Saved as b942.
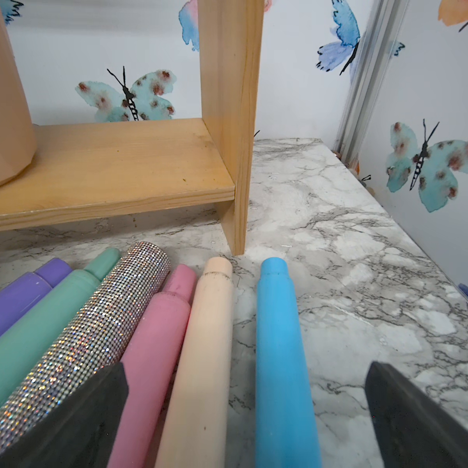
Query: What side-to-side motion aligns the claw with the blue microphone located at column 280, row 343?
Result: 0.026 metres to the right
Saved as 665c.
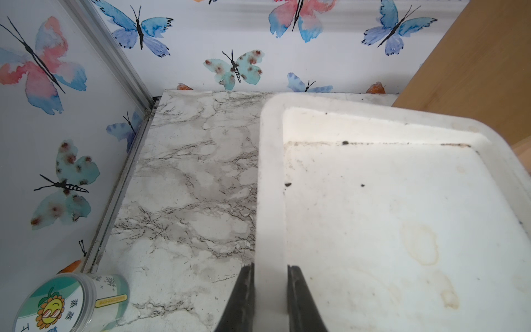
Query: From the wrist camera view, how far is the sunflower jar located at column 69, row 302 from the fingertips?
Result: 0.306 metres
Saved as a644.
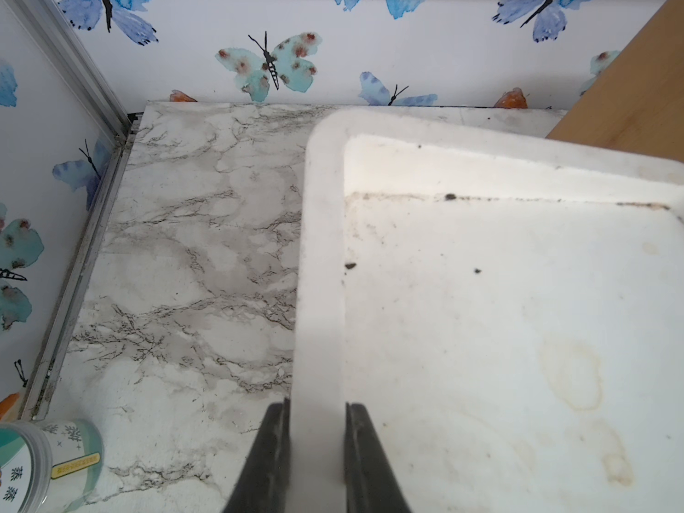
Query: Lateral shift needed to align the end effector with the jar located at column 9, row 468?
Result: 0.227 metres to the left
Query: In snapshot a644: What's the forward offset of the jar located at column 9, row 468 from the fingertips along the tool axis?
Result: 0.072 metres
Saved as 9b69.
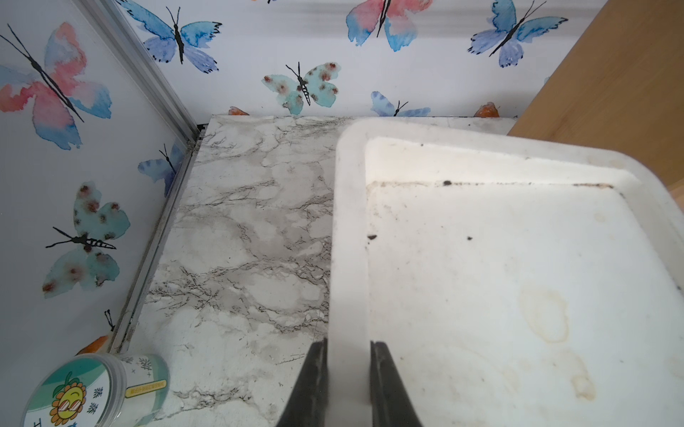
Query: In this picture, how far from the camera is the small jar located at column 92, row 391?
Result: 0.233 metres
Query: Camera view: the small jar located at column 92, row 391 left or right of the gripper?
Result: left
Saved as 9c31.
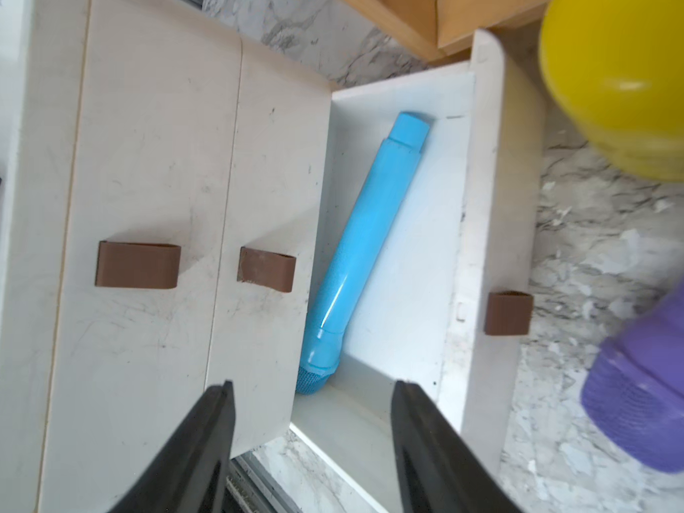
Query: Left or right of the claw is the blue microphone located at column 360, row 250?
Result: right
